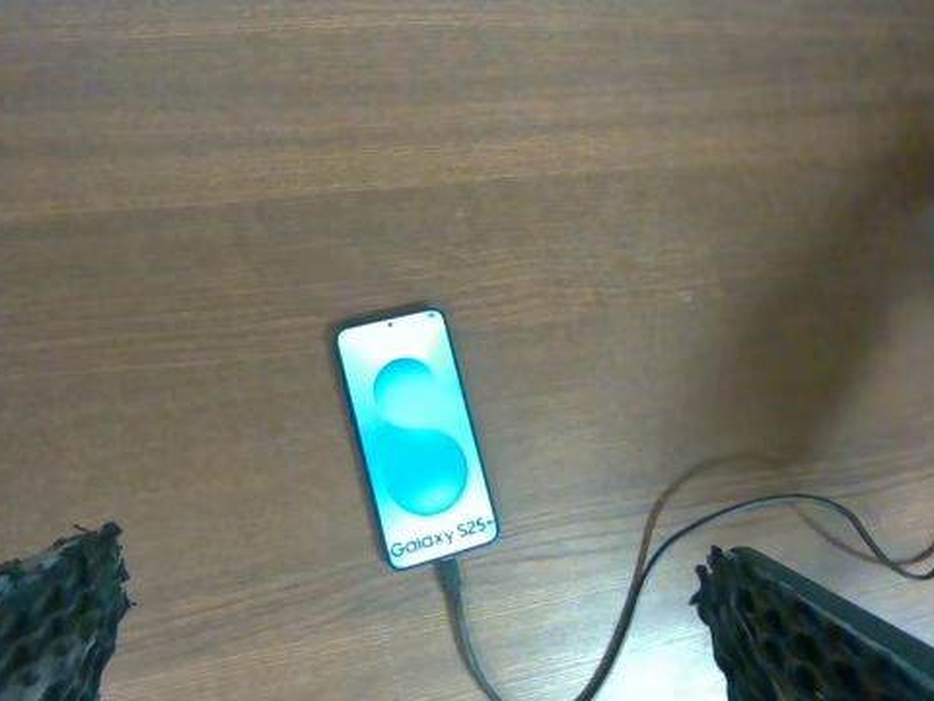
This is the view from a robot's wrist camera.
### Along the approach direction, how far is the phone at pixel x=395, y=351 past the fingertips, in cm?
Looks like 30.0 cm.

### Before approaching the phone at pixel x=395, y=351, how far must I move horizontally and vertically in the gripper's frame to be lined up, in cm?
The gripper should go 1.9 cm left and 10.9 cm down.

